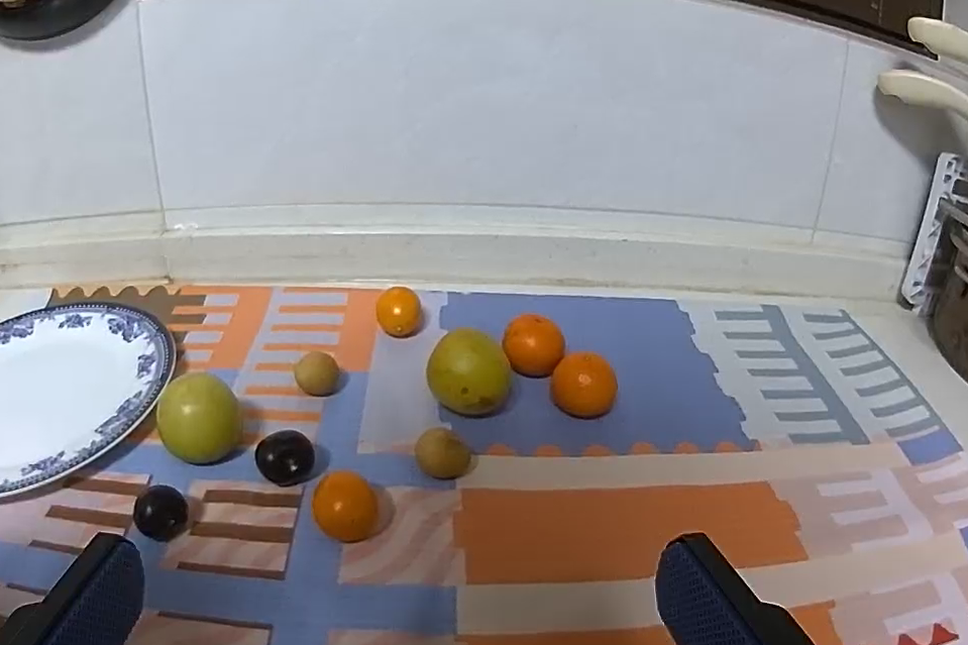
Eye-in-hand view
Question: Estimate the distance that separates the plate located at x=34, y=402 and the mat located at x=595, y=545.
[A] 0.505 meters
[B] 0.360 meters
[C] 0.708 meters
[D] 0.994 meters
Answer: B

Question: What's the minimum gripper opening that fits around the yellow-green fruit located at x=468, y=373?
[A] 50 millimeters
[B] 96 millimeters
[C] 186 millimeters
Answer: A

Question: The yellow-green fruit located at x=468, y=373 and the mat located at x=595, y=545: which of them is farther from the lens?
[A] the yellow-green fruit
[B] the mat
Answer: A

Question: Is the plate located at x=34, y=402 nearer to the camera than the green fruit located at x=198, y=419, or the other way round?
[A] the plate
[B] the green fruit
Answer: B

